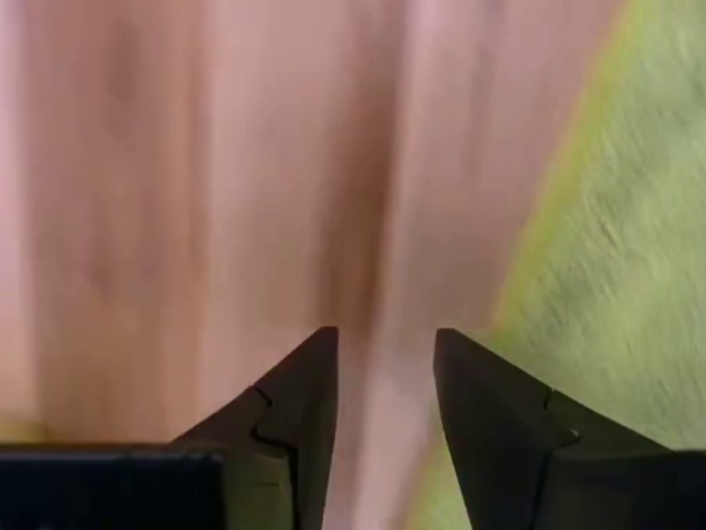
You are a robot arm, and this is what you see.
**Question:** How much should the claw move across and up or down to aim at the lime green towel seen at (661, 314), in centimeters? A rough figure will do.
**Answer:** Right 7cm, up 0cm

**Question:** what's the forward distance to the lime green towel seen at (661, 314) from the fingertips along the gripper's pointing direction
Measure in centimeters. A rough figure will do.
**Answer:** Roughly 1cm

